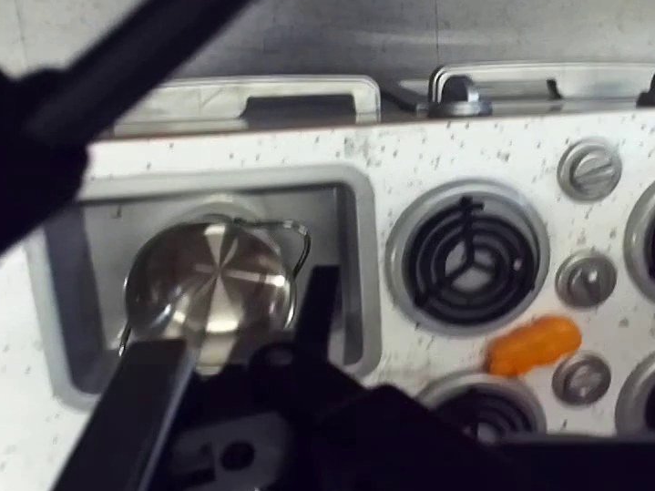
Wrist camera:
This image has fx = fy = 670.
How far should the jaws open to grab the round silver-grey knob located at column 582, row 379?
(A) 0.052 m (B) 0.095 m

(A) 0.052 m

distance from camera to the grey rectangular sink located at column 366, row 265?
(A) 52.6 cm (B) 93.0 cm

(A) 52.6 cm

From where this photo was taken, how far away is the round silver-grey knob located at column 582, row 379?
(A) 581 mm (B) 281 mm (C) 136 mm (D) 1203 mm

(A) 581 mm

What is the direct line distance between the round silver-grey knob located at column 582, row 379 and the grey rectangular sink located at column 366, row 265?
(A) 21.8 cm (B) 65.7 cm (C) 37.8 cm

(A) 21.8 cm

